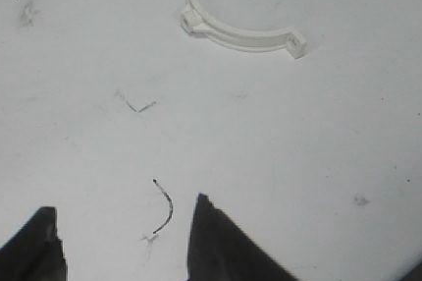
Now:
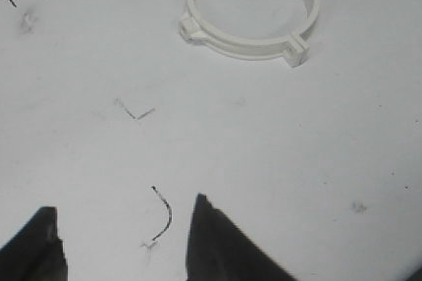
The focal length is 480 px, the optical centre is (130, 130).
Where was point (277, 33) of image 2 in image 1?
[279, 26]
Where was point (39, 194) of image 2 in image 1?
[40, 187]
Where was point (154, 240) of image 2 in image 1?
[155, 233]
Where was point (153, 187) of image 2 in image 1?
[154, 180]
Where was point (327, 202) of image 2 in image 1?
[328, 196]
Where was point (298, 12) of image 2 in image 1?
[300, 4]
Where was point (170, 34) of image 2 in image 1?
[171, 27]
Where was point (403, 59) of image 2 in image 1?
[406, 52]
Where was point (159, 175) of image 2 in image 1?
[160, 168]
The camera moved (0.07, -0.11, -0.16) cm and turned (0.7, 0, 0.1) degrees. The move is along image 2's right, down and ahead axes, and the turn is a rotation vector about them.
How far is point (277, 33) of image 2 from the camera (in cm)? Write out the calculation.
Match in image 1: (279, 26)
Lens distortion: small
Corrected for the turn = (279, 26) rotated by (-0.7, 0, -0.1) degrees = (278, 32)
Parallax in x = 278 - 277 = 1 px, too small to triangulate
Depth by eye ≈ 43.7 cm
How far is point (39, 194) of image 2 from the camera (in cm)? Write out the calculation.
Match in image 1: (40, 187)
Lens distortion: small
Corrected for the turn = (40, 187) rotated by (-0.7, 0, -0.1) degrees = (40, 193)
Parallax in x = 40 - 39 = 1 px, too small to triangulate
Depth by eye ≈ 36.7 cm
